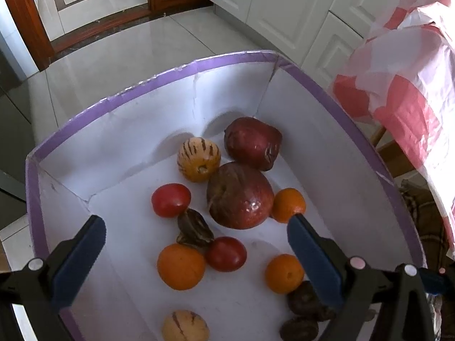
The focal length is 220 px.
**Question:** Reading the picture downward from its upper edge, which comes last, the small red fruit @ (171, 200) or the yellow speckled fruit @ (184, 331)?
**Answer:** the yellow speckled fruit

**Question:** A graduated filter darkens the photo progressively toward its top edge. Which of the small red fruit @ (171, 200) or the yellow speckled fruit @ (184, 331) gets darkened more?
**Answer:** the small red fruit

